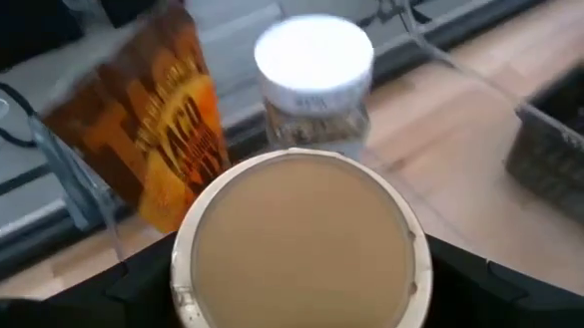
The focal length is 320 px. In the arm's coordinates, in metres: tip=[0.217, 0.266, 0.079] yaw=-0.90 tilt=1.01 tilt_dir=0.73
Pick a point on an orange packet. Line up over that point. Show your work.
Orange packet: at (160, 131)
Spot straight below the gripper: (297, 238)
Gap right in the image ≈ -0.053 m
Gap up in the image ≈ 0.044 m
Image right, in the arm's axes = (cos(yaw), sin(yaw)) = (cos(-0.90), sin(-0.90)) = (0.622, -0.783)
Image up, in the arm's axes = (-sin(yaw), cos(yaw)) = (0.783, 0.622)
Move = gap right × image right + gap up × image up = -0.053 × (0.622, -0.783) + 0.044 × (0.783, 0.622) = (0.001, 0.069) m
Goal = tip + move = (0.217, 0.266) + (0.001, 0.069) = (0.218, 0.335) m
Distance to move = √(0.001² + 0.069²) = 0.069 m
Lined up to begin with (within 0.02 m)? 0.069 ≥ 0.02, so no
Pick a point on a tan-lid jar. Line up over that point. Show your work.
Tan-lid jar: at (294, 250)
Spot straight below the gripper: (297, 238)
Gap right in the image ≈ -0.001 m
Gap up in the image ≈ -0.019 m
Image right, in the arm's axes = (cos(yaw), sin(yaw)) = (cos(-0.90), sin(-0.90)) = (0.622, -0.783)
Image up, in the arm's axes = (-sin(yaw), cos(yaw)) = (0.783, 0.622)
Move = gap right × image right + gap up × image up = -0.001 × (0.622, -0.783) + (-0.019) × (0.783, 0.622) = (-0.015, -0.011) m
Goal = tip + move = (0.217, 0.266) + (-0.015, -0.011) = (0.202, 0.255) m
Distance to move = √((-0.015)² + (-0.011)²) = 0.019 m
Lined up to begin with (within 0.02 m)? 0.019 < 0.02, so yes
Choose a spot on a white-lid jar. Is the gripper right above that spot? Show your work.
White-lid jar: at (314, 74)
Spot straight below the gripper: (297, 238)
Gap right in the image ≈ 0.009 m
Gap up in the image ≈ 0.049 m
Image right, in the arm's axes = (cos(yaw), sin(yaw)) = (cos(-0.90), sin(-0.90)) = (0.622, -0.783)
Image up, in the arm's axes = (-sin(yaw), cos(yaw)) = (0.783, 0.622)
Move = gap right × image right + gap up × image up = 0.009 × (0.622, -0.783) + 0.049 × (0.783, 0.622) = (0.044, 0.023) m
Goal = tip + move = (0.217, 0.266) + (0.044, 0.023) = (0.261, 0.289) m
Distance to move = √(0.044² + 0.023²) = 0.050 m
Lined up (within 0.02 m)? 0.050 ≥ 0.02, so no
